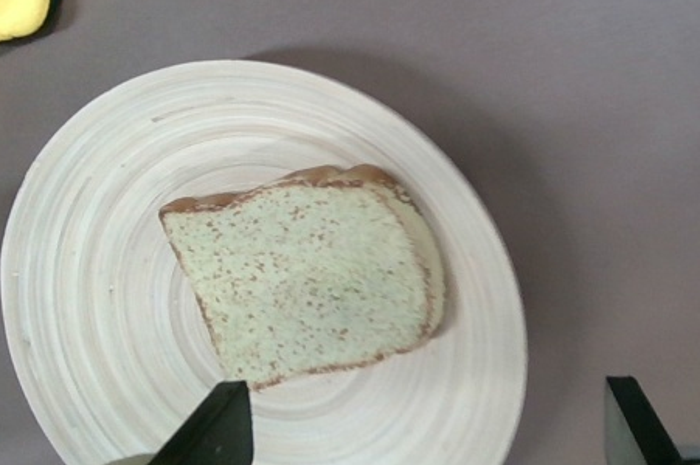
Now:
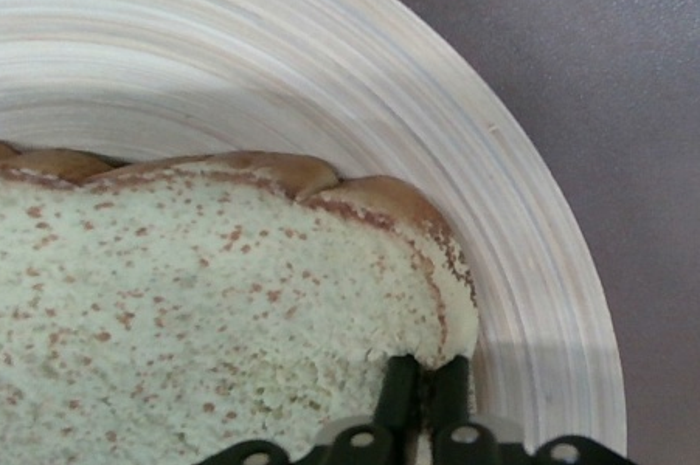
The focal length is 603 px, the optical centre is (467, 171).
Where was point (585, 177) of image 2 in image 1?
[485, 136]
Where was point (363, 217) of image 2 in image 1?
[348, 184]
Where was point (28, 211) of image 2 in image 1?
[207, 224]
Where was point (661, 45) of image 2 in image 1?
[502, 50]
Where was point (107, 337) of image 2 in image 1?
[255, 278]
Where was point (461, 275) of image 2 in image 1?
[406, 201]
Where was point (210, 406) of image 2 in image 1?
[309, 303]
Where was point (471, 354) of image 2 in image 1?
[427, 244]
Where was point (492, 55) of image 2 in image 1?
[412, 84]
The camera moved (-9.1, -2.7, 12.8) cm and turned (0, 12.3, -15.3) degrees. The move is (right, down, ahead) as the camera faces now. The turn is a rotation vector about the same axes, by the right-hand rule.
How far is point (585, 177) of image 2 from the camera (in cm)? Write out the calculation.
In image 1: (485, 136)
Lens distortion: small
Corrected for the turn = (485, 136) rotated by (0, -12.3, 15.3) degrees = (365, 124)
Shift in x = 365 - 585 = -220 px
Pixels from centre = 365 - 467 = -102 px
Depth = (focal length · move right - pixels from centre · move ahead) / shift = (603 · (-9.1) - (-102) · 12.8) / (-220) = (-5487.3 - (-1305.6)) / (-220) = -4181.7 / (-220) = 19.0 cm
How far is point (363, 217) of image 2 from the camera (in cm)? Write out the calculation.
In image 1: (348, 184)
Lens distortion: small
Corrected for the turn = (348, 184) rotated by (0, -12.3, 15.3) degrees = (208, 133)
Shift in x = 208 - 363 = -155 px
Pixels from centre = 208 - 467 = -259 px
Depth = (focal length · move right - pixels from centre · move ahead) / shift = (603 · (-9.1) - (-259) · 12.8) / (-155) = (-5487.3 - (-3315.2)) / (-155) = -2172.1 / (-155) = 14.0 cm
